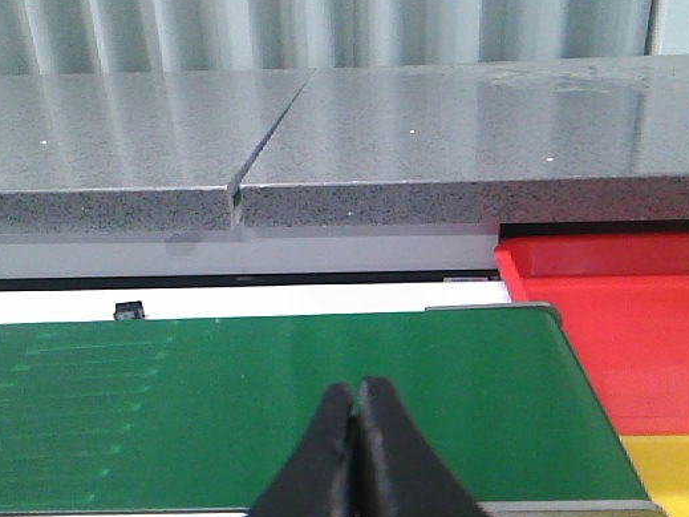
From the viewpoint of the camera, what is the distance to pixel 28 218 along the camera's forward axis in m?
0.549

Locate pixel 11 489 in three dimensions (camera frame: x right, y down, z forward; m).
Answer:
(-0.136, 0.094, 0.272)

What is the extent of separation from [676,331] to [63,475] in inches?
16.19

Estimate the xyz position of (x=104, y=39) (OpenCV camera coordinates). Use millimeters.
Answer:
(-360, -329, 991)

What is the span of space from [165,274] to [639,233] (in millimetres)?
410

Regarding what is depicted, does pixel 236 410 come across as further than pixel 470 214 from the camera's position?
No

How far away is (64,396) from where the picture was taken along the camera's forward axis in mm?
329

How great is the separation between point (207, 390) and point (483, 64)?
32.80 inches

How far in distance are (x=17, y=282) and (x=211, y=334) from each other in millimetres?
313

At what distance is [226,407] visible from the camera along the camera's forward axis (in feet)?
1.030

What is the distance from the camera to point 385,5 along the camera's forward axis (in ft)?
3.284

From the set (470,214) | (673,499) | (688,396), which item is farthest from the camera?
(470,214)

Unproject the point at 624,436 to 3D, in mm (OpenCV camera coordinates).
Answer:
(144, 92, 338)

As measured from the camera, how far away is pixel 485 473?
267 mm

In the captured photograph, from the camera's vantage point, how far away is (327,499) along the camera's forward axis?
0.251 feet

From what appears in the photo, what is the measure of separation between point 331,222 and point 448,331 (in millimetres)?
202

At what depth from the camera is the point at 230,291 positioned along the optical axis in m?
0.570

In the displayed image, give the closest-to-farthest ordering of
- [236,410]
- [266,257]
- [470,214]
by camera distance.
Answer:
1. [236,410]
2. [470,214]
3. [266,257]

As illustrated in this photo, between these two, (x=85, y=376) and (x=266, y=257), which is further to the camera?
(x=266, y=257)

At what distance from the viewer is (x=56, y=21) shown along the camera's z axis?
0.993m

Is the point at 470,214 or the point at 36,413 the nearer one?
the point at 36,413

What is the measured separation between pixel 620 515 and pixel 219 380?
19.2 cm

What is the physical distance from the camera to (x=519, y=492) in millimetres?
257
